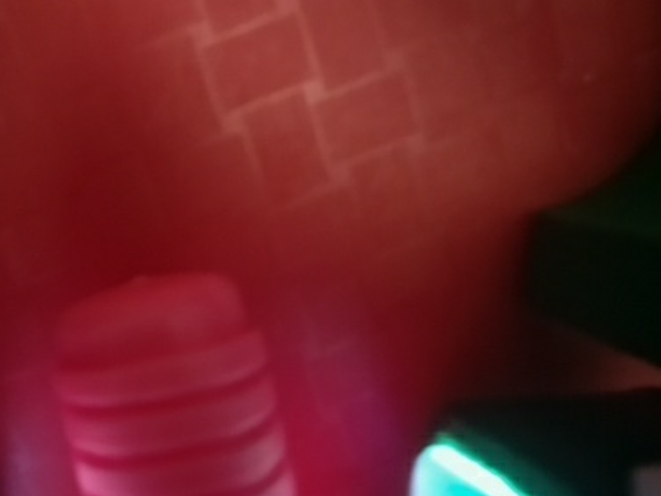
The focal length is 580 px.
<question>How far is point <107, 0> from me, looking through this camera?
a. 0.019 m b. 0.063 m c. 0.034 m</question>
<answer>b. 0.063 m</answer>
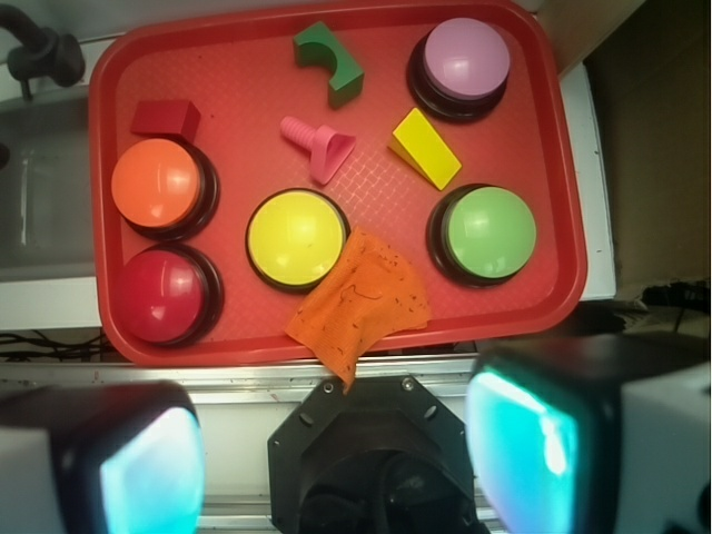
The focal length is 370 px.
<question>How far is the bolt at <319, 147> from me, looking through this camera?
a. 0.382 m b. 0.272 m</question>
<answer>b. 0.272 m</answer>
